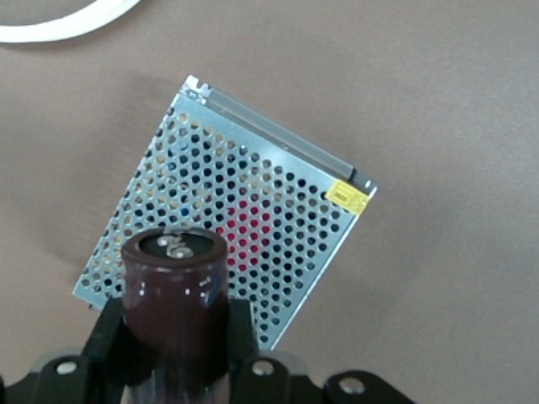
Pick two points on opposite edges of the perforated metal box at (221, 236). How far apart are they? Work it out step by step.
Physical span: about 9.9 cm
Edge pixels: (127, 183), (313, 288)
Apparent span = sqrt((313 - 127)^2 + (288 - 183)^2) = 214 px
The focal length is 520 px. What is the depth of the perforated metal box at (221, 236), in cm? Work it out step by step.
Distance from the camera = focal length * physical span / apparent span = 520 * 9.9 / 214 = 24.1 cm
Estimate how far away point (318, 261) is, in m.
0.237
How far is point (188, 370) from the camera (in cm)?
13.8
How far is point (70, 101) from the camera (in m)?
0.263
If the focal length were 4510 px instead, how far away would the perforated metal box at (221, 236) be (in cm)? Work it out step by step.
Distance from the camera = focal length * physical span / apparent span = 4510 * 9.9 / 214 = 208.6 cm
